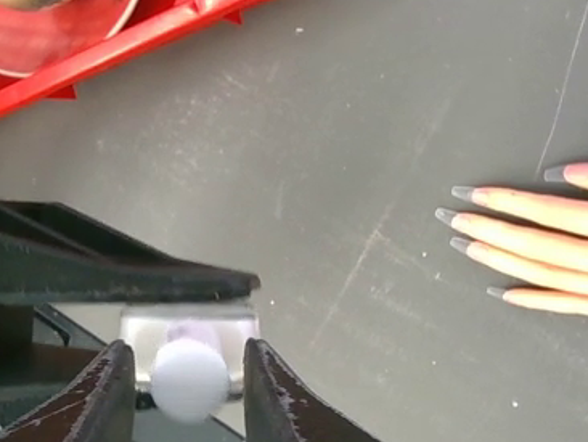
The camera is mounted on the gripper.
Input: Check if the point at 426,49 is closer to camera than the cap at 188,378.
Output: no
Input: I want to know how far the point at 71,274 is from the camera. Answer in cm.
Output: I'd estimate 14.6 centimetres.
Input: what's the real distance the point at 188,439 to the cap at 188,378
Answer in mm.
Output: I get 379 millimetres.
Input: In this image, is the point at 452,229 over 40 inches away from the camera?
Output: no
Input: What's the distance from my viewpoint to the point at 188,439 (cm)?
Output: Its depth is about 48.8 centimetres.
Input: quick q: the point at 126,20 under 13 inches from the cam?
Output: no
